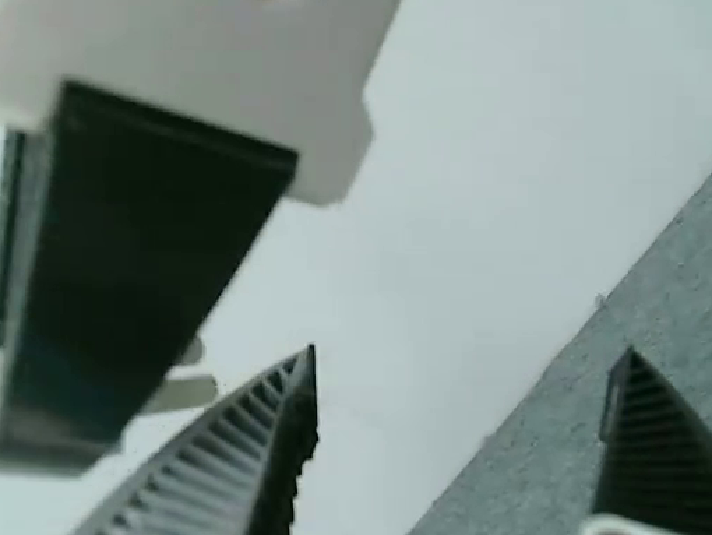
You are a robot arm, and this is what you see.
Is pixel (613, 499) more in the foreground than pixel (606, 335)? Yes
What is the distance between the camera and pixel (210, 30), in cm? Answer in a sentence. From the look of it, pixel (210, 30) is 5.2 cm from the camera.
Say how far pixel (613, 499) is from pixel (151, 134). Give it in cm. Answer in a sentence. The 3D distance between pixel (613, 499) and pixel (151, 134) comes to 7.8 cm.
whether pixel (151, 134) is farther from the viewer than pixel (323, 366) No
Identify the one closer to the camera: pixel (654, 451) or pixel (335, 271). Answer in a sentence. Measured from the camera, the closer of pixel (654, 451) and pixel (335, 271) is pixel (654, 451).
Distance, pixel (335, 271) to pixel (606, 335), in cm? Answer in a sentence. distance from pixel (335, 271) to pixel (606, 335) is roughly 25.9 cm
Any idea how far pixel (654, 451) is from pixel (323, 366), in cm? Answer in a sentence. A string stretched from pixel (654, 451) to pixel (323, 366) would measure 45.5 cm.
